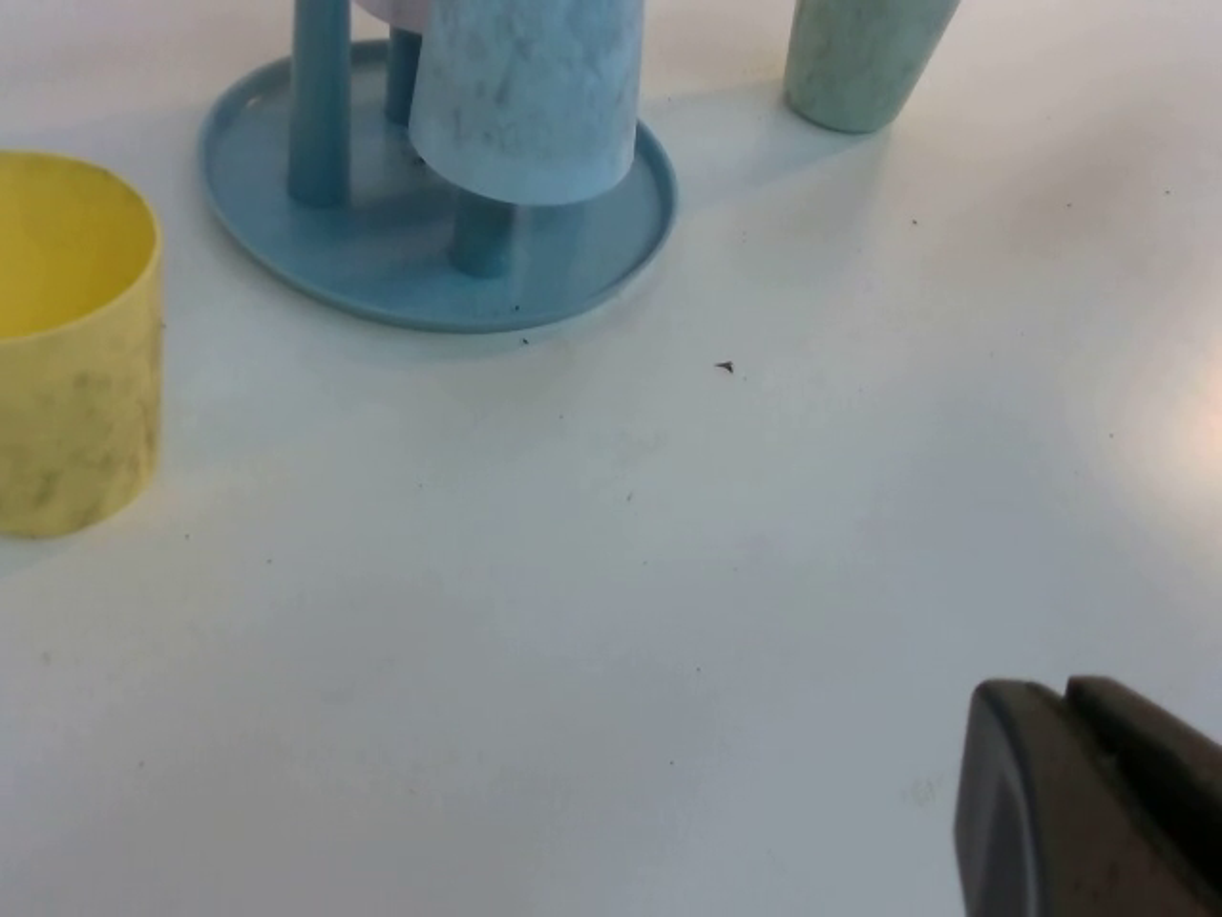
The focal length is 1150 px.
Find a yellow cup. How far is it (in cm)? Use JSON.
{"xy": [79, 234], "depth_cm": 32.0}
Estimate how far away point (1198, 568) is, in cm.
39.9
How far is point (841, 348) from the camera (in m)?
0.449
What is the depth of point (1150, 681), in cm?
36.2
